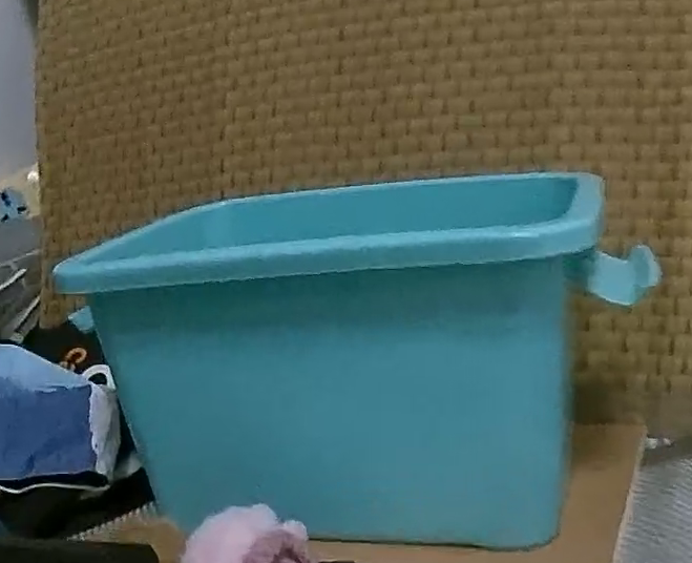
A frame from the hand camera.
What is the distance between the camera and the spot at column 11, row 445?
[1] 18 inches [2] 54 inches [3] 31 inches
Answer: 1
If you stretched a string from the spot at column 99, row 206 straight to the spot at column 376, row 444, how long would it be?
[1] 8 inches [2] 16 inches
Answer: 2
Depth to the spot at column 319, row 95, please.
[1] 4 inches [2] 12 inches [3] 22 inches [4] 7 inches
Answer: 3
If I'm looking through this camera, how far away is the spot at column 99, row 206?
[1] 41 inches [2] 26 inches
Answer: 2
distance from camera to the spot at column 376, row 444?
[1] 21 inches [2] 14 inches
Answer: 2
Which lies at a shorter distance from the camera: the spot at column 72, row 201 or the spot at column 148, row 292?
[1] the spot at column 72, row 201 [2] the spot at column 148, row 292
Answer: 2
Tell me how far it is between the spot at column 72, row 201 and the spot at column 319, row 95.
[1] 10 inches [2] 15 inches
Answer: 1
